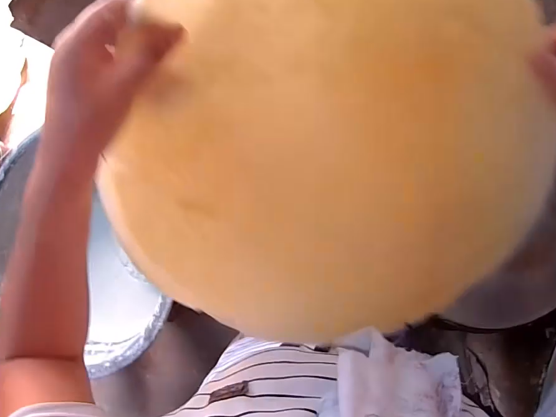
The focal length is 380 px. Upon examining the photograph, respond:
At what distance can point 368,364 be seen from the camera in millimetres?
247

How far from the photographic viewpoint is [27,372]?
237 millimetres

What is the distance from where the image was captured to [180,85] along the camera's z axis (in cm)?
23.9

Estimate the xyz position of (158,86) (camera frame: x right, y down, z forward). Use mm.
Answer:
(-78, -83, 239)

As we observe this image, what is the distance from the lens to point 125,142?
262 millimetres

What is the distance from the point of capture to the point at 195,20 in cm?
21.3

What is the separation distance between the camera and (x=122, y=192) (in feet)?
0.92

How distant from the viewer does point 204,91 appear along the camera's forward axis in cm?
24.2

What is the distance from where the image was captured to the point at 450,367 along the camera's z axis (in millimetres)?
267

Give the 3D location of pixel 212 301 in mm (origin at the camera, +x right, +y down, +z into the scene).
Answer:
(-57, 83, 329)

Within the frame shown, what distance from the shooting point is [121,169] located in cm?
27.3

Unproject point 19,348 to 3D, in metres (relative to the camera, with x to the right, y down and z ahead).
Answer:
(-0.208, 0.114, 0.246)
